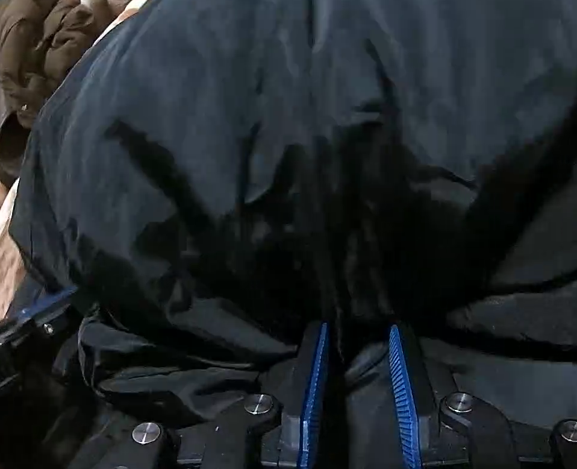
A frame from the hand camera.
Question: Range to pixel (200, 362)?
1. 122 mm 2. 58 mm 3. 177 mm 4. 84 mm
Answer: 1

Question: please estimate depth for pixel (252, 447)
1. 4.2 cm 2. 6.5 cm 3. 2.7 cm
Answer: 2

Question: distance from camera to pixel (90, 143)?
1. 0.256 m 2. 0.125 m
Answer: 2

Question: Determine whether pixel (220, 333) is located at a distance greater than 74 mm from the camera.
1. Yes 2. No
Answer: 1

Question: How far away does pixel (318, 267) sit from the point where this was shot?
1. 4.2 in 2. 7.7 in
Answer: 1

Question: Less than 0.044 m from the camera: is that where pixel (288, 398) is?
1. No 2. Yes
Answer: 1

